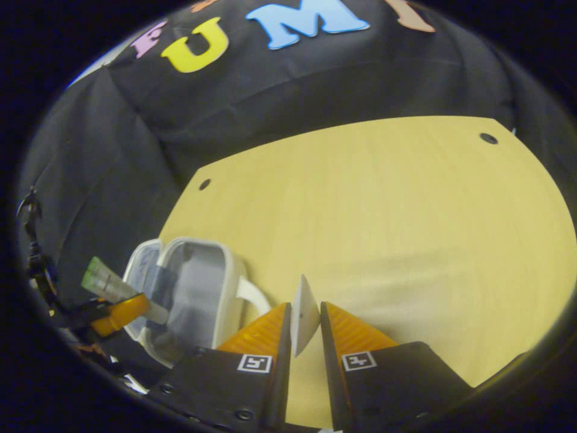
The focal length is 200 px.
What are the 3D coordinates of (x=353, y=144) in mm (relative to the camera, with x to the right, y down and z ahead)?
(145, -190, 409)

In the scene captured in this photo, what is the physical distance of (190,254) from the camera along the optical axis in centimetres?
35.0

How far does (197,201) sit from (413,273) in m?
0.571

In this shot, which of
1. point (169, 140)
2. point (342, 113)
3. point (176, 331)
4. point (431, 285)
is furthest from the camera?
point (169, 140)

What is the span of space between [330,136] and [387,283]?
0.422m

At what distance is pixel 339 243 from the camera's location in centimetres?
27.2

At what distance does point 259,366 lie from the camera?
5.5cm

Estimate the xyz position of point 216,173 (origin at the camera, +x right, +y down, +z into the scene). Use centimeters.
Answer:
(-24.0, -16.8, 62.3)

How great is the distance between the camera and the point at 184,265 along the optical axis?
0.348 metres

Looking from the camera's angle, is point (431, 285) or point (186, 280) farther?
point (186, 280)

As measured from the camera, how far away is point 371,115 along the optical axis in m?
0.550

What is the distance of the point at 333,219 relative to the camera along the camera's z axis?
30.4cm

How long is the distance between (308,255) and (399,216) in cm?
14.9

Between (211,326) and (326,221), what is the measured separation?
0.265m

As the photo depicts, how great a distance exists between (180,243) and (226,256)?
0.146m

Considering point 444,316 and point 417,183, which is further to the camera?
point 417,183

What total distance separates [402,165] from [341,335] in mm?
342

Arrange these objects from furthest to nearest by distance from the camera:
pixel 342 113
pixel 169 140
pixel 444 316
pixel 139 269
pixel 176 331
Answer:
pixel 169 140 > pixel 342 113 > pixel 139 269 > pixel 176 331 > pixel 444 316

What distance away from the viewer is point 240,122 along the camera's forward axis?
2.251ft

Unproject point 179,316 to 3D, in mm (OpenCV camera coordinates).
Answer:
(-206, 201, 278)

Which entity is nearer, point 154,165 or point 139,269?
point 139,269

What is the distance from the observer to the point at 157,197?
0.856m

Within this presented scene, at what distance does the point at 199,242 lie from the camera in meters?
0.302
